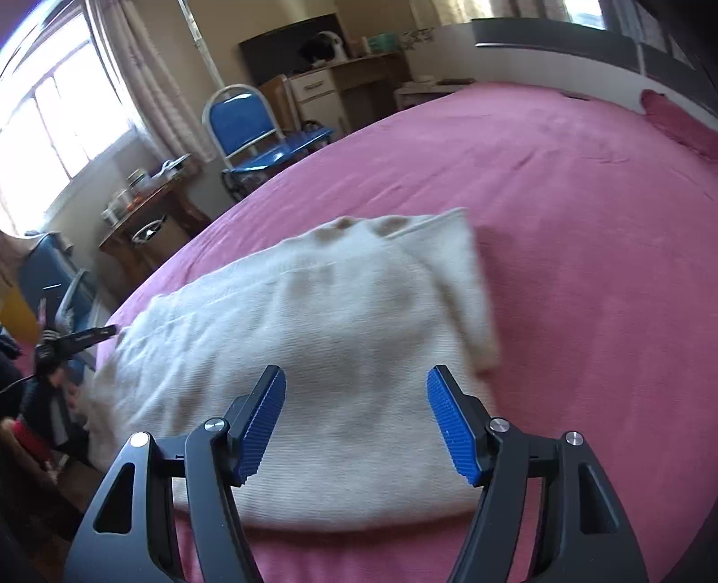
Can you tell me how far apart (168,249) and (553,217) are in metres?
1.47

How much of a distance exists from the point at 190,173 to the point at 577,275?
1.72 meters

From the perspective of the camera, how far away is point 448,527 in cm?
10.3

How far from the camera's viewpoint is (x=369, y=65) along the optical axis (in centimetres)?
138.8

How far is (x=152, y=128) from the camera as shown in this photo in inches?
41.71

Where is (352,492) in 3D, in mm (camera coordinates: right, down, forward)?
(1, 100, 118)

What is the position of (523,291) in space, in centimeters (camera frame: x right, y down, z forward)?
(13.4, -0.5, 18.8)

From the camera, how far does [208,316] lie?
24.2cm

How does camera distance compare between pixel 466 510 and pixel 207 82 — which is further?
pixel 207 82

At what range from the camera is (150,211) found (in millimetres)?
1099

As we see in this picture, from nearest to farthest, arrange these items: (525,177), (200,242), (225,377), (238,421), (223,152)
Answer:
(238,421), (225,377), (525,177), (200,242), (223,152)

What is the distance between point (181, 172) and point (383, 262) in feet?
4.41

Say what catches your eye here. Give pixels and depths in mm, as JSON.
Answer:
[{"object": "pink bed", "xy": [561, 189], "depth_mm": 242}, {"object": "blue chair", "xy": [242, 121], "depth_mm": 1045}, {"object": "cream sweater", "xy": [305, 359], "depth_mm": 176}]

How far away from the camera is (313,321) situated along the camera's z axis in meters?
0.19

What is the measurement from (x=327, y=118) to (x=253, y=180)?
0.79 meters

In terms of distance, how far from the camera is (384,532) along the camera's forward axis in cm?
10.9

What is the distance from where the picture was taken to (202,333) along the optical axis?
228 millimetres

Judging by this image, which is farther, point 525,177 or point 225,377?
point 525,177
